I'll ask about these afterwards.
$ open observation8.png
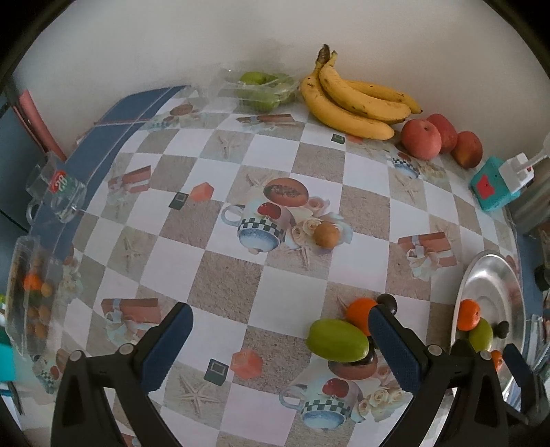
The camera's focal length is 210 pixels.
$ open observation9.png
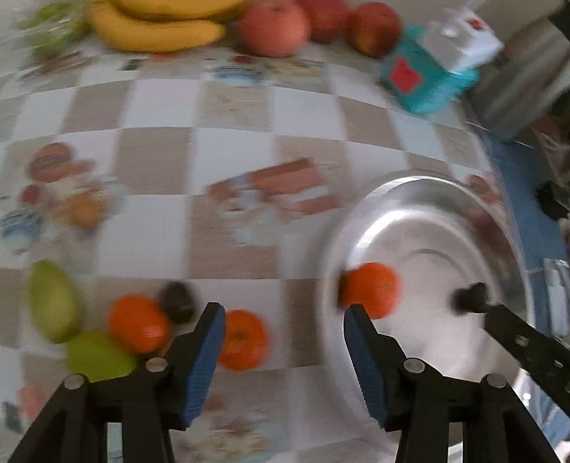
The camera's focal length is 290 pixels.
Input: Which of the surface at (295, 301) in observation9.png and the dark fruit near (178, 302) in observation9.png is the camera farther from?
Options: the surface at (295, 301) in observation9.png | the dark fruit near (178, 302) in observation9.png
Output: the surface at (295, 301) in observation9.png
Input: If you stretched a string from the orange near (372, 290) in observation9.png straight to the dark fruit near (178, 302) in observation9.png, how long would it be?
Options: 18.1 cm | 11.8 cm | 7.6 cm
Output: 11.8 cm
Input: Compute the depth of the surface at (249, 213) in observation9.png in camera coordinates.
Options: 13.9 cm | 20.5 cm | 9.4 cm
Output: 20.5 cm
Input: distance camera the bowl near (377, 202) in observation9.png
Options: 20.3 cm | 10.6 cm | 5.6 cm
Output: 20.3 cm
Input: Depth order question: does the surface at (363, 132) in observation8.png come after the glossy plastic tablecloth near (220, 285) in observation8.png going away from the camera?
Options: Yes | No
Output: Yes
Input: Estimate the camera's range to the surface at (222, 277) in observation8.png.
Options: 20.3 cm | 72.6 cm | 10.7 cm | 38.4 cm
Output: 20.3 cm
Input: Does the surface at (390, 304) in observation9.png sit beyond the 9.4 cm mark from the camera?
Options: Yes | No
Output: Yes
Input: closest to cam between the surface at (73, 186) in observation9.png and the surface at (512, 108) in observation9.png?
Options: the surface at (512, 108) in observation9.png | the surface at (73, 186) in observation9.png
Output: the surface at (73, 186) in observation9.png
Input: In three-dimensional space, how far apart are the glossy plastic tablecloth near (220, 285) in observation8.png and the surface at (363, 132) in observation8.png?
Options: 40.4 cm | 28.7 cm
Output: 28.7 cm
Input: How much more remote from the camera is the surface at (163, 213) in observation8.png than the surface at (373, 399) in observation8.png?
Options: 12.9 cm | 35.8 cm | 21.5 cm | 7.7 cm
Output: 7.7 cm
